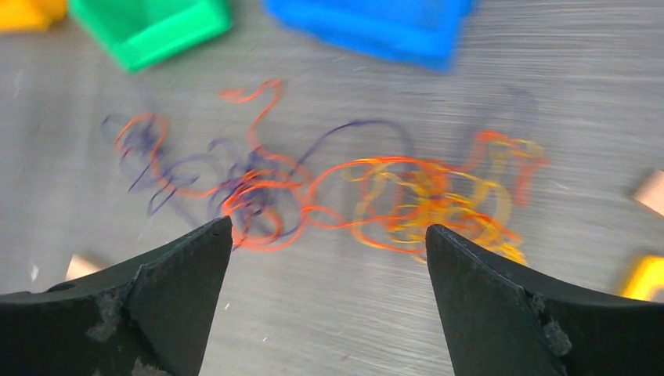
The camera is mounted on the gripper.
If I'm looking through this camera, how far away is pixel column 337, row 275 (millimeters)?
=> approximately 307 mm
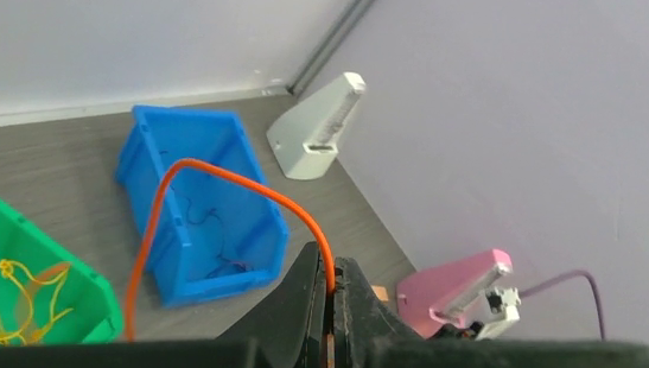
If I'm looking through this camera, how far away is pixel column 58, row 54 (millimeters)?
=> approximately 652 mm
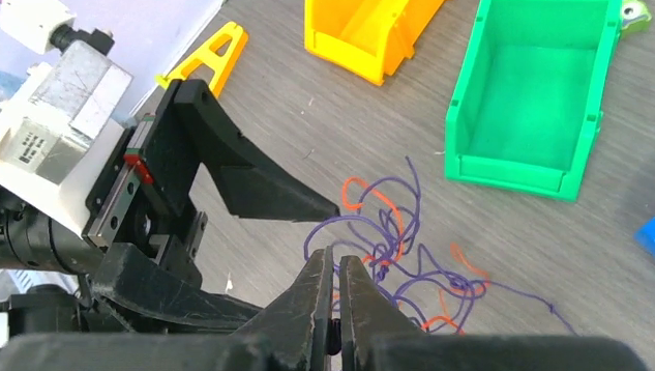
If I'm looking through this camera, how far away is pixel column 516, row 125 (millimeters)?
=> approximately 457 mm
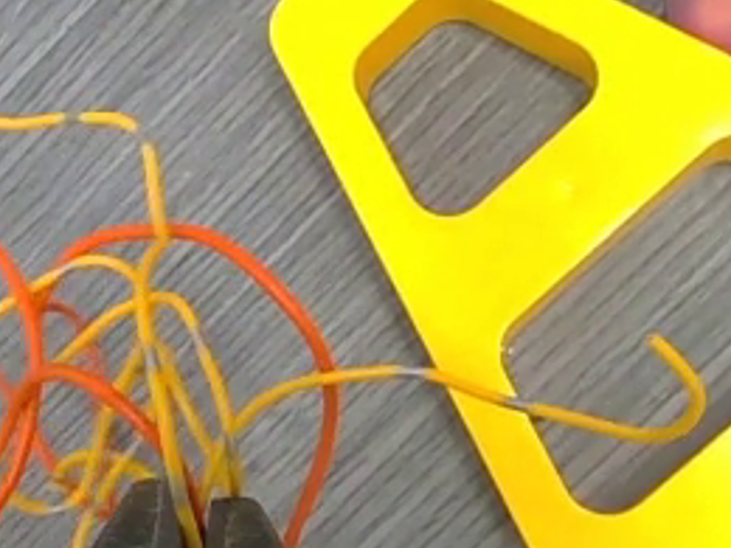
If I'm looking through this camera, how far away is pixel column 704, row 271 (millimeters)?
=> approximately 214 mm
